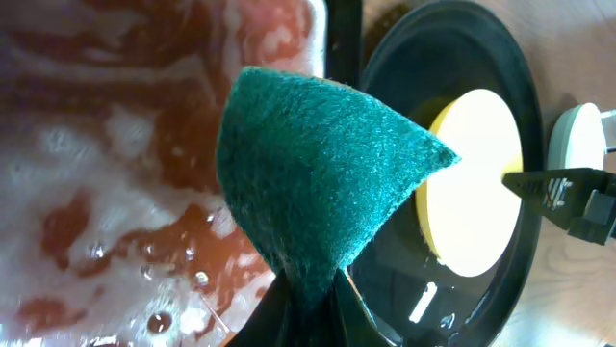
Check: the small tray at (87, 193) nearer than 30 centimetres to camera? Answer in JSON.
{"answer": true}
Check: the point at (465, 170) nearer than 16 centimetres to camera? Answer in JSON.
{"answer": false}
Check: the point at (138, 314) nearer than 30 centimetres to camera? Answer in JSON.
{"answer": true}
Check: the point at (366, 230) nearer than 20 centimetres to camera? Answer in JSON.
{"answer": true}
Check: the point at (516, 200) nearer than 30 centimetres to camera? Answer in JSON.
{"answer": false}
